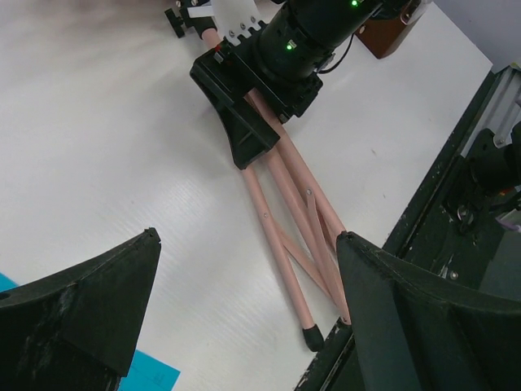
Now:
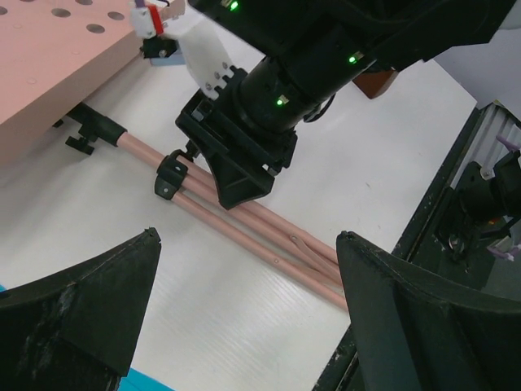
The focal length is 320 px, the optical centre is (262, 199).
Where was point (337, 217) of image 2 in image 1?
[340, 184]
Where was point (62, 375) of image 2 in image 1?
on the gripper
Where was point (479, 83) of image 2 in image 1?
[497, 44]
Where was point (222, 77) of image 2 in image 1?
moved
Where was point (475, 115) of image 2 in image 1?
[489, 79]
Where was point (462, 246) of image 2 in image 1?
[471, 217]
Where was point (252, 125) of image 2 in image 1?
moved
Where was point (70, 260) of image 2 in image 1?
[49, 227]
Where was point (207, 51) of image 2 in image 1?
moved
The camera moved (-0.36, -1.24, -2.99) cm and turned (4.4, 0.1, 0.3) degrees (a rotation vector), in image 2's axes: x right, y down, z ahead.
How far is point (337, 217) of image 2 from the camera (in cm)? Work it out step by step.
Match in image 1: (340, 184)
Lens distortion: small
Corrected for the turn = (340, 184) rotated by (-4.4, -0.1, -0.3) degrees = (339, 208)
Disparity in y = 208 - 217 = -9 px, too small to triangulate
Depth: about 45.7 cm
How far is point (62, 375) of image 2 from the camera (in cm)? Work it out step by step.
Match in image 1: it moves with the camera, so can't triangulate
Depth: about 7.7 cm
